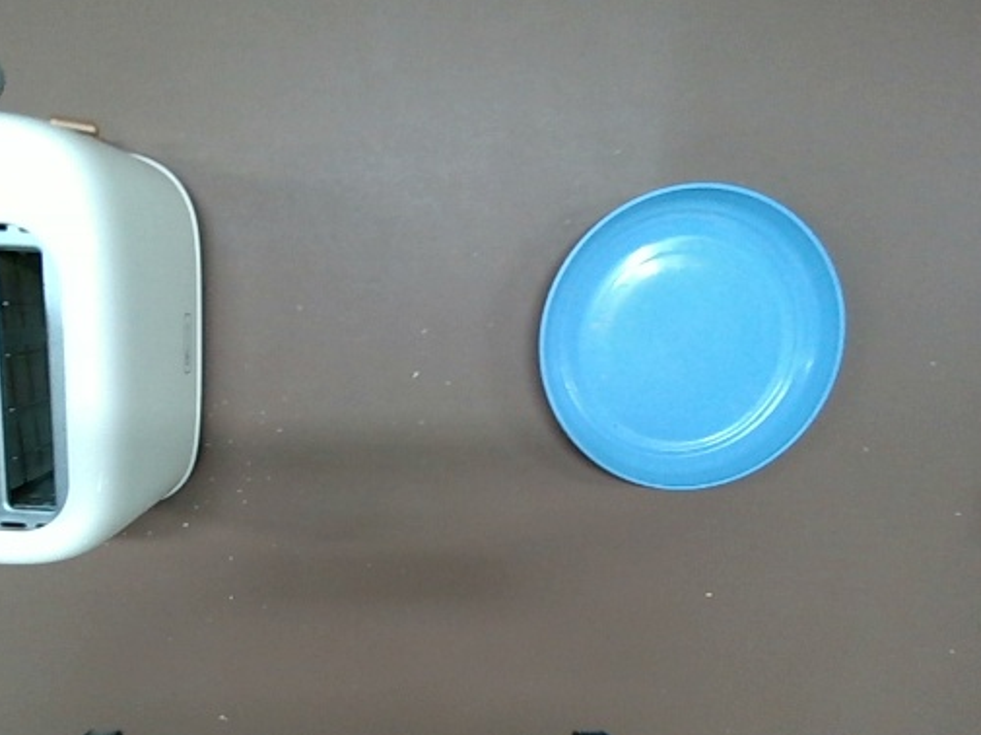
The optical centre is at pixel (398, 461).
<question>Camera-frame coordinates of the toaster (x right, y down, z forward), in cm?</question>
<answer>(-15.6, -10.6, 35.1)</answer>
